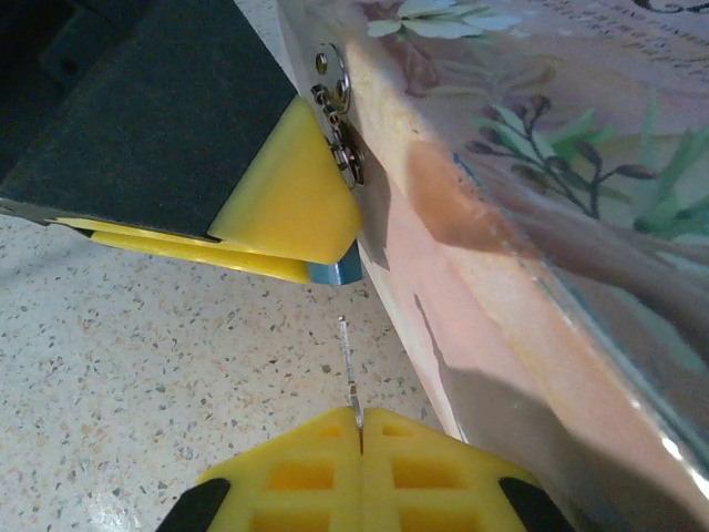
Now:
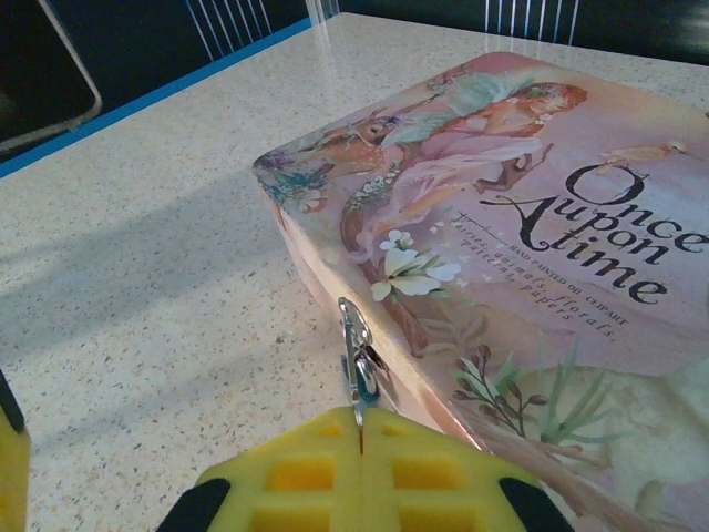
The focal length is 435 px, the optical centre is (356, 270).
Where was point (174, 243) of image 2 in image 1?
hidden
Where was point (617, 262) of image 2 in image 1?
out of view
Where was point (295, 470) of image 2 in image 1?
on the gripper
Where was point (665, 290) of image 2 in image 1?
out of view
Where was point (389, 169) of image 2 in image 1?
out of view
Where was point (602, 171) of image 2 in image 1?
out of view
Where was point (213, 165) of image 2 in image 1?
out of view
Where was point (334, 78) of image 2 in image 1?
out of view
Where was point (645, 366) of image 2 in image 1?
out of view
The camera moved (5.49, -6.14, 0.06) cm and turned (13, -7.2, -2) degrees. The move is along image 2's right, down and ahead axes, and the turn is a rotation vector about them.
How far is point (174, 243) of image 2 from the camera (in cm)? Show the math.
In image 1: hidden, so can't triangulate
Estimated depth ≈ 34.6 cm
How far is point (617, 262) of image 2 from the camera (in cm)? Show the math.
In image 1: out of view, so can't triangulate
Estimated depth ≈ 14.3 cm
